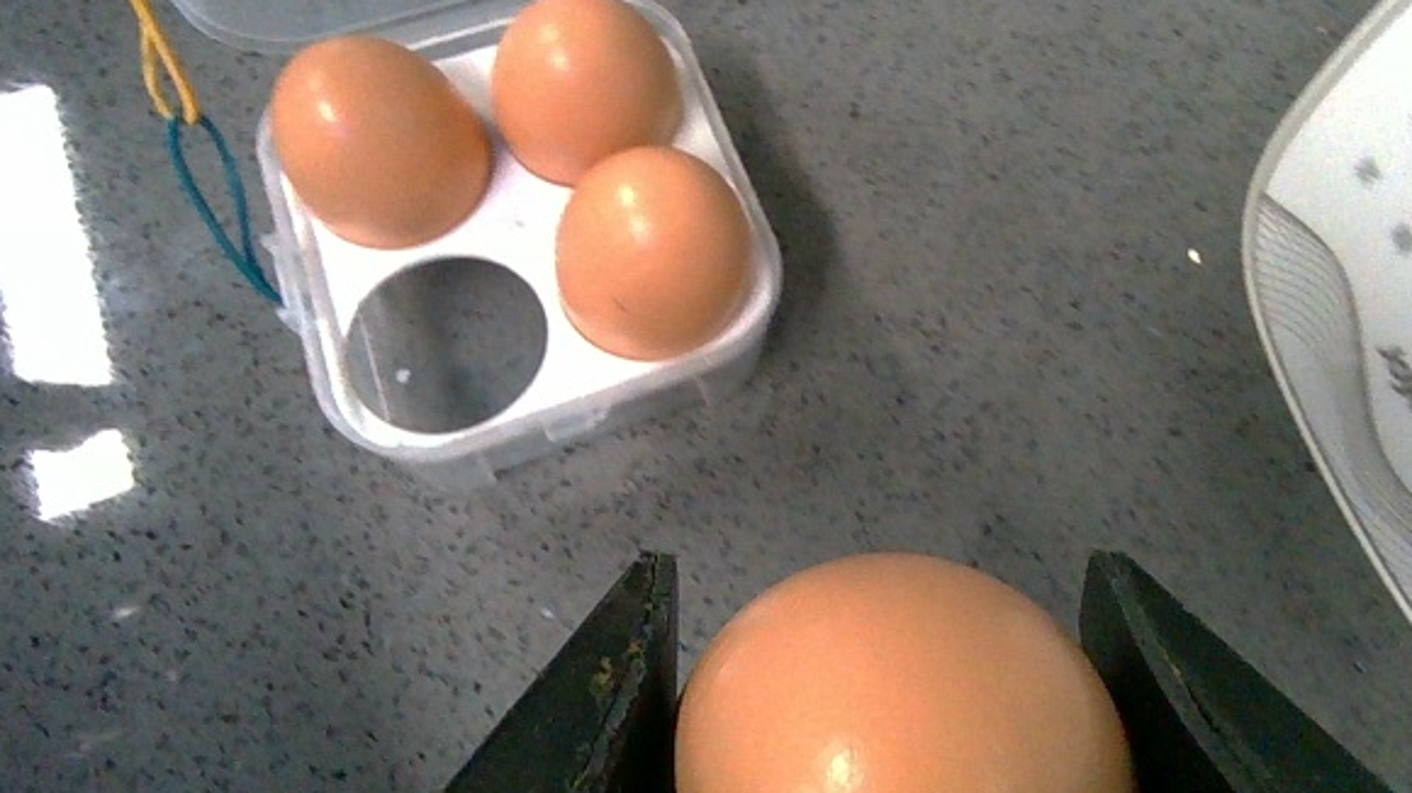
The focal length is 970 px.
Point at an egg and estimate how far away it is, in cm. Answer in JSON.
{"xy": [906, 760], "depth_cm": 7.2}
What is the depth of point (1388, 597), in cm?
22.9
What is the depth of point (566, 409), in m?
0.20
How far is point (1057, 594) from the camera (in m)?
0.23
